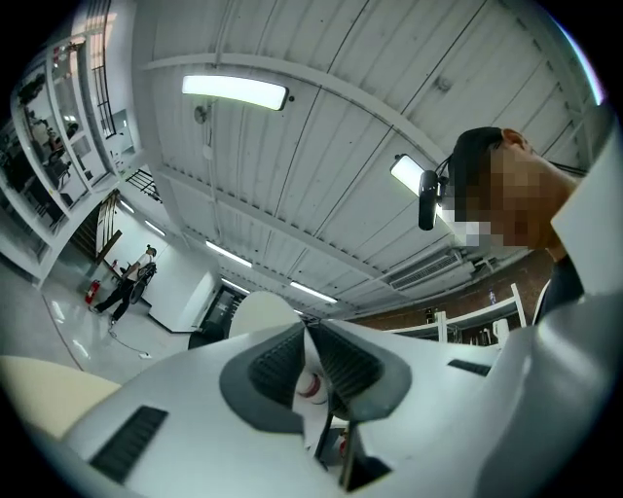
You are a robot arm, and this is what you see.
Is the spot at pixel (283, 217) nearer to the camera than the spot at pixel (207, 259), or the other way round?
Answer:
spot at pixel (283, 217)
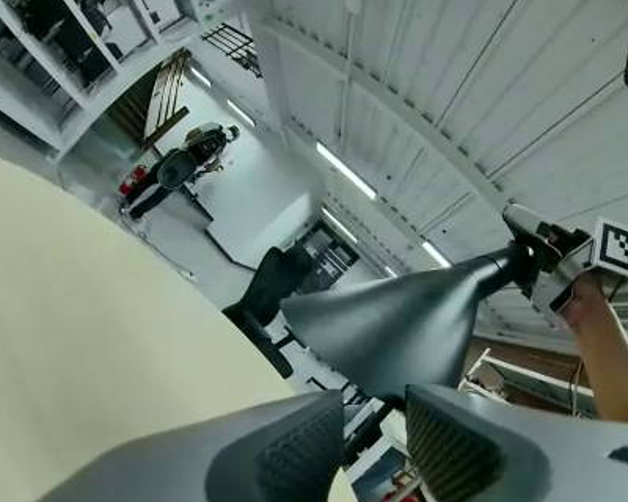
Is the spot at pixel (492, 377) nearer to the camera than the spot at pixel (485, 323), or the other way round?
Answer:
spot at pixel (492, 377)
